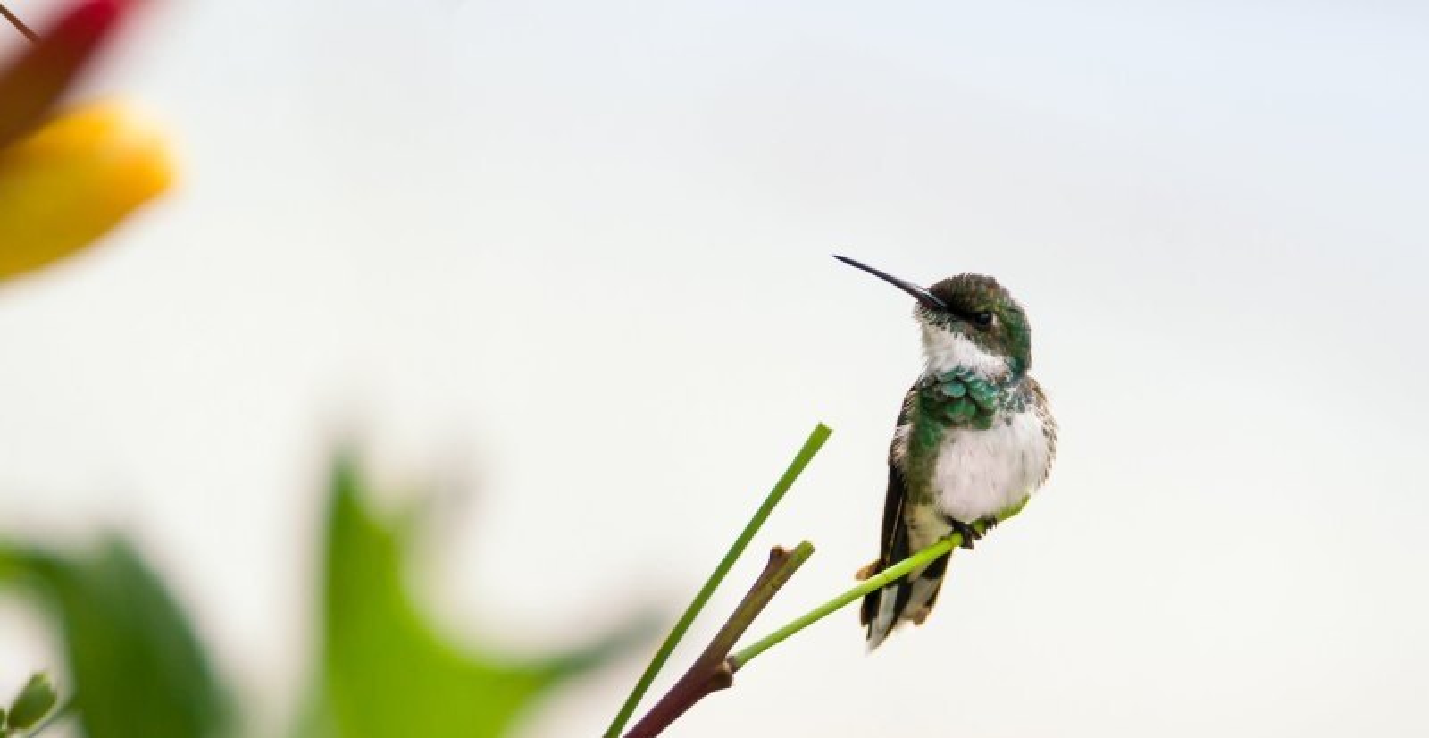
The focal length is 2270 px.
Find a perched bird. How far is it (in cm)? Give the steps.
Position in the image: (958, 438)
Opposite edges: (876, 645), (994, 281)
Size in pixels = √((994 - 876)² + (645 - 281)²) = 383 px
Physical size ≈ 7.0 cm
Distance = focal length · physical size / size in pixels = 2270 · 7.0 / 383 = 41.5 cm
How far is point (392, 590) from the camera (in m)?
0.18
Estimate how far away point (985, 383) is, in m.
0.43
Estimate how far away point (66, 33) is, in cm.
18.7
